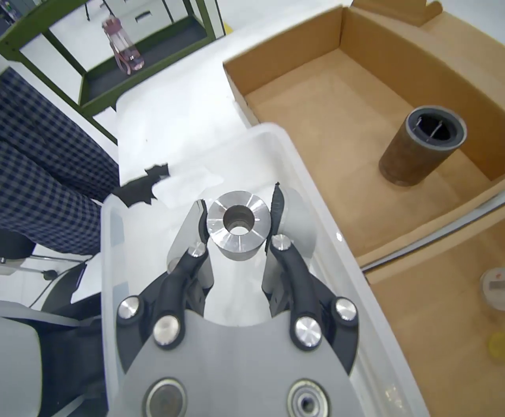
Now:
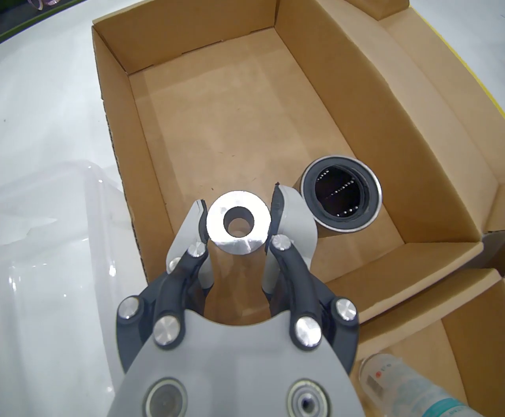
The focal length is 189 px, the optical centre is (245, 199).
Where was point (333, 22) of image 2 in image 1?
[394, 32]
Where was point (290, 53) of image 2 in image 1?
[356, 62]
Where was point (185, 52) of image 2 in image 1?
[276, 76]
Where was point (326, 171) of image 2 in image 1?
[420, 118]
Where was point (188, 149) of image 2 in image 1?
[294, 137]
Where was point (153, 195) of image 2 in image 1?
hidden
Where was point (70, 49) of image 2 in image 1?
[187, 89]
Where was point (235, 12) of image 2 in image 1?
[312, 41]
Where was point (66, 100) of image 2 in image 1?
[193, 121]
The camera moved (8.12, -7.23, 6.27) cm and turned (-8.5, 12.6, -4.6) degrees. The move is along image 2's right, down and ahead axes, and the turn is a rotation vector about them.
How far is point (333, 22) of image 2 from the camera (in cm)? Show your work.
Match in image 1: (394, 32)
Lens distortion: too large to triangulate
Estimated depth ≈ 15.8 cm
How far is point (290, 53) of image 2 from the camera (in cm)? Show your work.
Match in image 1: (356, 62)
Lens distortion: too large to triangulate
Estimated depth ≈ 22.8 cm
